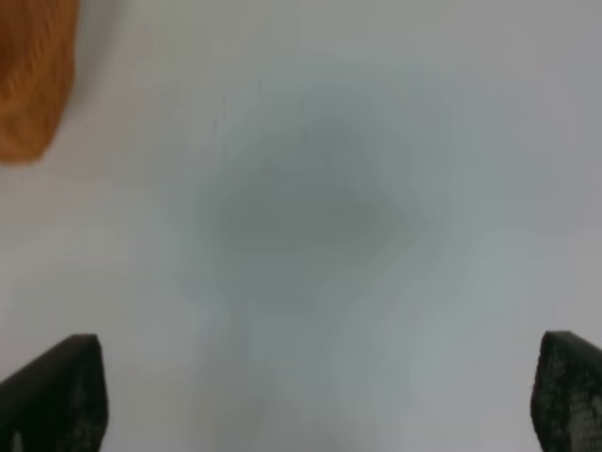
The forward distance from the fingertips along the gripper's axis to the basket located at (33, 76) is 0.303 m.
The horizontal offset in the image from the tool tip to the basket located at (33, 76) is 0.185 m to the left.
